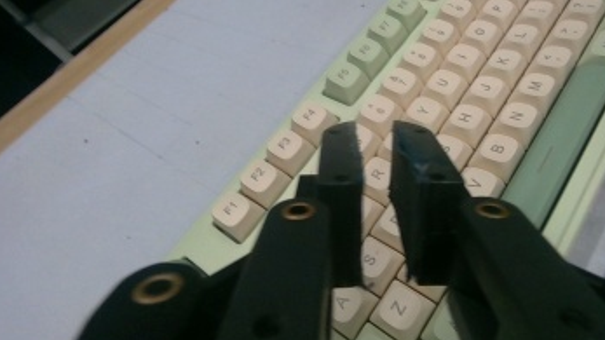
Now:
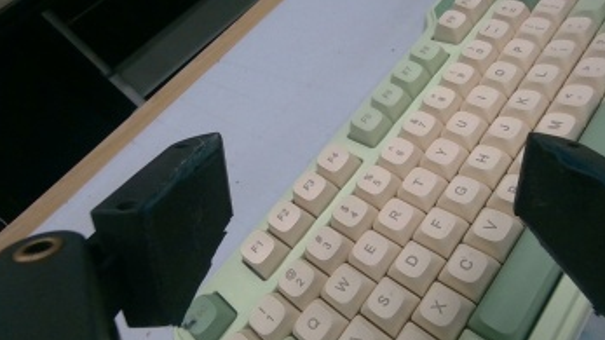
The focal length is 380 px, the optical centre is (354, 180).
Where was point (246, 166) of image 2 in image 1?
[206, 125]
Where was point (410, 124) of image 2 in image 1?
[390, 81]
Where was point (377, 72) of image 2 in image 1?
[348, 28]
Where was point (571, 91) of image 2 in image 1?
[549, 53]
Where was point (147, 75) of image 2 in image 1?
[72, 27]
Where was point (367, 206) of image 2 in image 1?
hidden
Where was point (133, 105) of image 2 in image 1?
[57, 59]
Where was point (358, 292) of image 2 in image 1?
hidden
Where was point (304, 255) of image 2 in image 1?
hidden
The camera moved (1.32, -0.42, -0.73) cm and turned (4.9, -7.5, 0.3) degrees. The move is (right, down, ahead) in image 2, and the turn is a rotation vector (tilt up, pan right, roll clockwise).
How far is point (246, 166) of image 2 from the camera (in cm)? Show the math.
In image 1: (206, 125)
Lens distortion: small
Without the rotation = (206, 125) rotated by (-4.9, 7.5, -0.3) degrees = (262, 160)
Parallax in x = 262 - 246 = 16 px
Pixels from centre = 262 - 354 = -92 px
Depth = (focal length × move right - pixels from centre × move ahead) / parallax = (380 × 1.32 - (-92) × (-0.73)) / 16 = (501.6 - 67.16) / 16 = 434.44 / 16 = 27.2 cm
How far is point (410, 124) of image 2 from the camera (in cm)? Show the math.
In image 1: (390, 81)
Lens distortion: small
Without the rotation = (390, 81) rotated by (-4.9, 7.5, -0.3) degrees = (440, 113)
Parallax in x = 440 - 410 = 30 px
Pixels from centre = 440 - 354 = 86 px
Depth = (focal length × move right - pixels from centre × move ahead) / parallax = (380 × 1.32 - 86 × (-0.73)) / 30 = (501.6 - (-62.78)) / 30 = 564.38 / 30 = 18.8 cm
